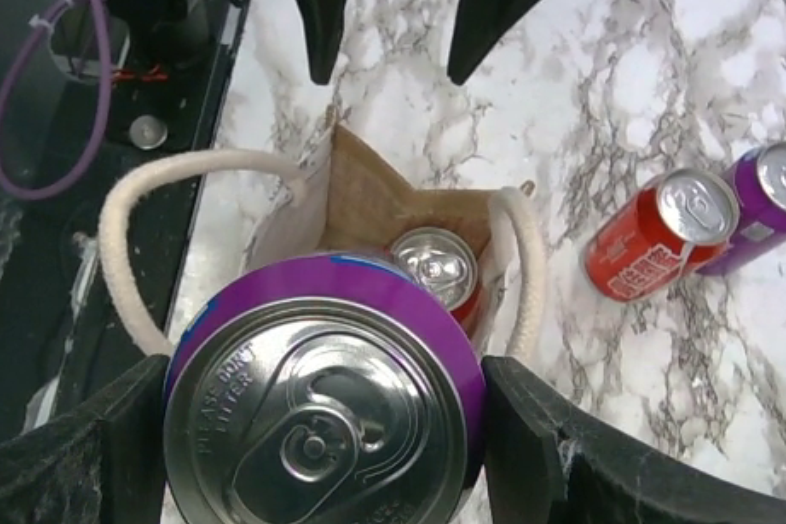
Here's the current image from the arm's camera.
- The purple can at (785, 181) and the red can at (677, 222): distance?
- 8.6 cm
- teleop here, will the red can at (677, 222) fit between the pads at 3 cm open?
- No
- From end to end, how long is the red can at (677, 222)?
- 11.6 cm
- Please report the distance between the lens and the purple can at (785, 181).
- 43.5 cm
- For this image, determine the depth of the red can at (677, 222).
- 41.9 cm
